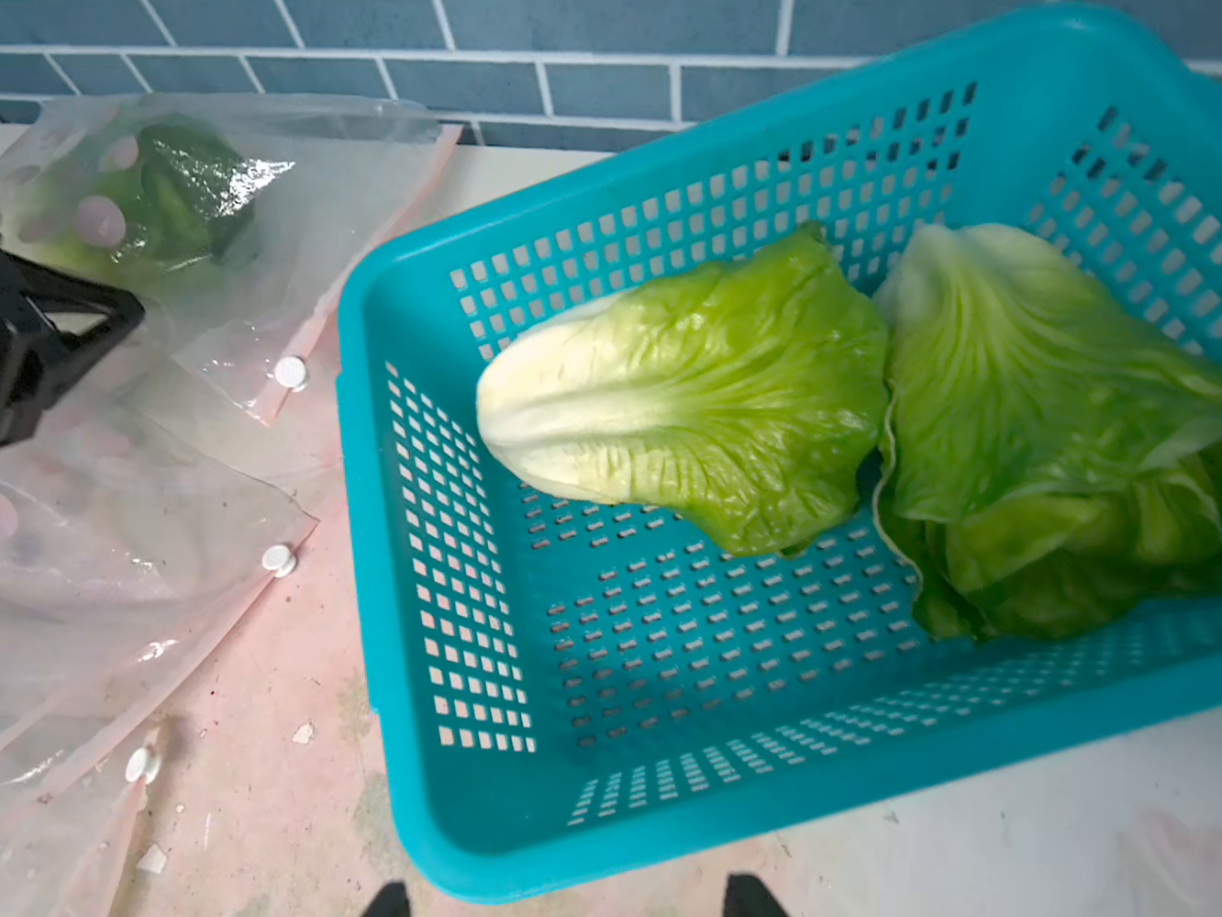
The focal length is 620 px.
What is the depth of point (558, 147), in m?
0.459
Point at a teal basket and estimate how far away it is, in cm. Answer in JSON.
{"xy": [639, 698], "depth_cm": 29.3}
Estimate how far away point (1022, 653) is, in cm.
25.7
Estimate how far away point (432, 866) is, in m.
0.189
